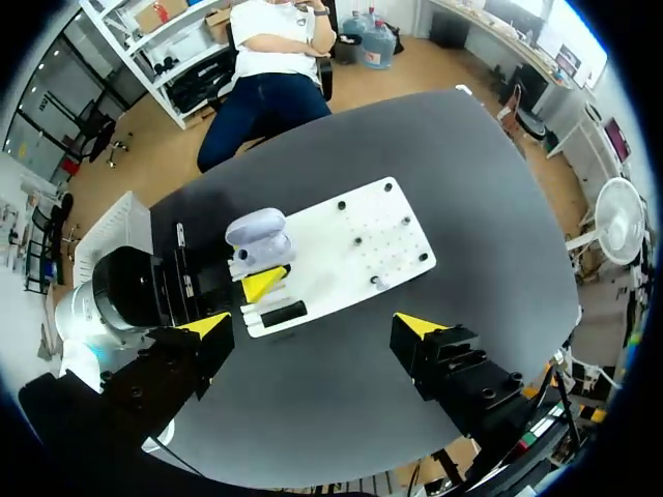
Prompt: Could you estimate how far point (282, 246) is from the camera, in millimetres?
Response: 162 millimetres.

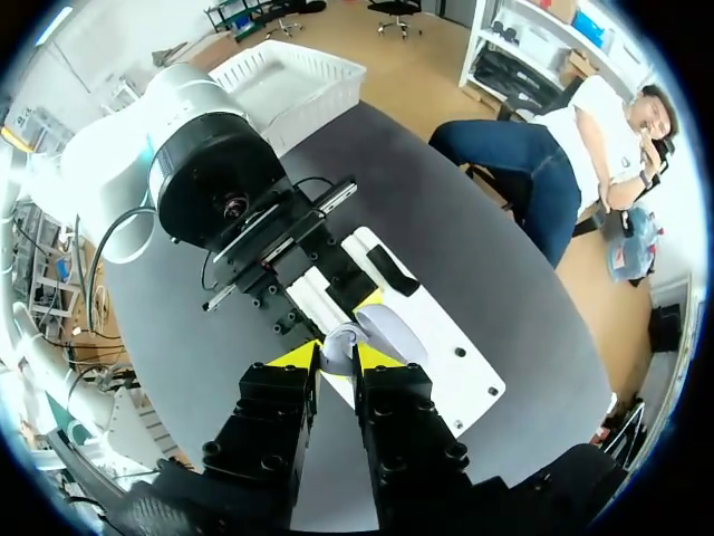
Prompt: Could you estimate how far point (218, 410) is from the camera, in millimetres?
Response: 260 millimetres.

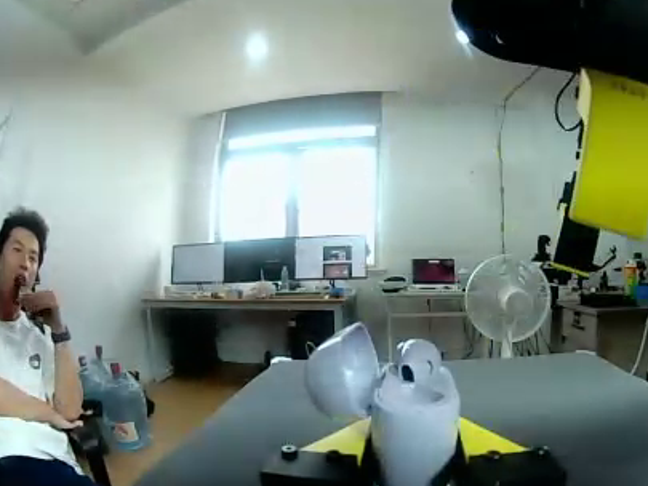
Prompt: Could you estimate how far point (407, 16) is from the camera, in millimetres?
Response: 1880 millimetres.

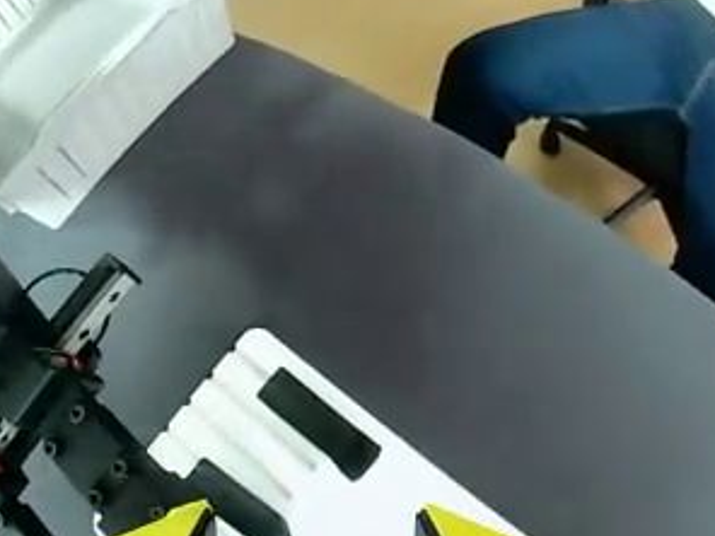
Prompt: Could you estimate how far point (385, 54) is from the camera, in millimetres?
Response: 1377 millimetres.

